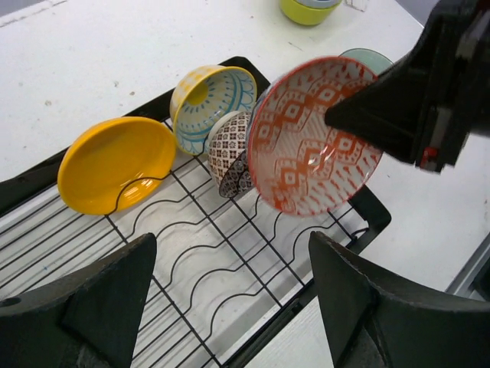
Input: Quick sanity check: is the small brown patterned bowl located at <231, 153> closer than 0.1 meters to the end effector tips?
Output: no
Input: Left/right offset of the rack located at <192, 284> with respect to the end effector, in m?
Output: left: 0.059
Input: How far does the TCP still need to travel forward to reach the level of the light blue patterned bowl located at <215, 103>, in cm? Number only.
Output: 26.7
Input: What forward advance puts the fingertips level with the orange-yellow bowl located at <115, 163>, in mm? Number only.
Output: 160
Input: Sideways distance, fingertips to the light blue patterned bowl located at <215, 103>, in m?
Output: left: 0.036
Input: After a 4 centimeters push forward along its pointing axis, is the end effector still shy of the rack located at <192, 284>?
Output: yes
